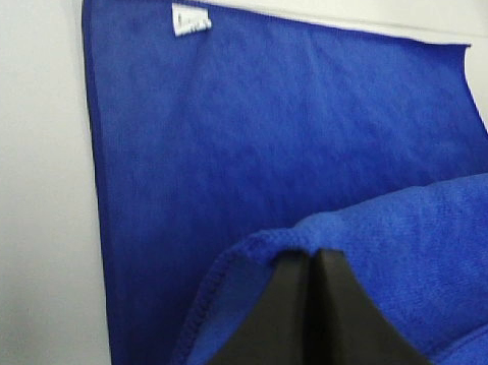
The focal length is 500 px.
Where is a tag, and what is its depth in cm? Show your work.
Location: (191, 21)
Opposite edges: (172, 19), (210, 19)
Size in the image = 210 - 172 = 38 px
True size ≈ 2.6 cm
Distance from the camera = focal length · true size / size in the image = 500 · 2.6 / 38 = 34.2 cm
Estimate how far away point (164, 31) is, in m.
0.329
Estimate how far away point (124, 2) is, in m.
0.324
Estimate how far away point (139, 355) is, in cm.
24.3
